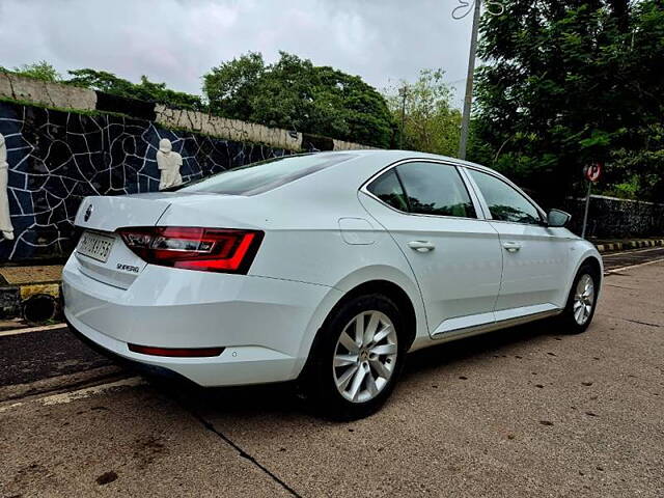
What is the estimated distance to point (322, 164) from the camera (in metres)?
2.51

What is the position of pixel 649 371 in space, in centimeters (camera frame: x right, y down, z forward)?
(228, 88, 330)

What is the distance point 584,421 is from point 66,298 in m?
2.76

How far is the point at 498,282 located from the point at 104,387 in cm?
253

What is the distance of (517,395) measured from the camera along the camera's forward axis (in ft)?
9.01

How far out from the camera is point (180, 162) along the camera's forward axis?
712cm

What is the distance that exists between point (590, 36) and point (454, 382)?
1135 cm

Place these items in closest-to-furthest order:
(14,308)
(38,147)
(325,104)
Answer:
(14,308), (38,147), (325,104)

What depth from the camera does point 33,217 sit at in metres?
5.97

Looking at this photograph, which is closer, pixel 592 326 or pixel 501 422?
pixel 501 422

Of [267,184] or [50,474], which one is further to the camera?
[267,184]

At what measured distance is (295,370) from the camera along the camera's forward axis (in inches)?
80.7

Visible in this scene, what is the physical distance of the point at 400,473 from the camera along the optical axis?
190cm

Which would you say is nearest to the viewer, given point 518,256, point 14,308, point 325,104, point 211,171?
point 518,256

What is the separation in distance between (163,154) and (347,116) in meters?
28.3

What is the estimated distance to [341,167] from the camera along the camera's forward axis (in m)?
2.43

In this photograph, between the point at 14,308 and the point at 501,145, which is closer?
the point at 14,308

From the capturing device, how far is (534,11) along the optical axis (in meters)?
13.3

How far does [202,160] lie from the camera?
750cm

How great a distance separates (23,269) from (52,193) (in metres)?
1.31

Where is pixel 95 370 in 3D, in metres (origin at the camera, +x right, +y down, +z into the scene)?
(-1.50, 0.77, 2.92)

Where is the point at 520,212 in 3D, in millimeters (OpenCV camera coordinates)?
(1451, -284, 3547)

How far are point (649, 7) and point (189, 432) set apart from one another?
13022 millimetres
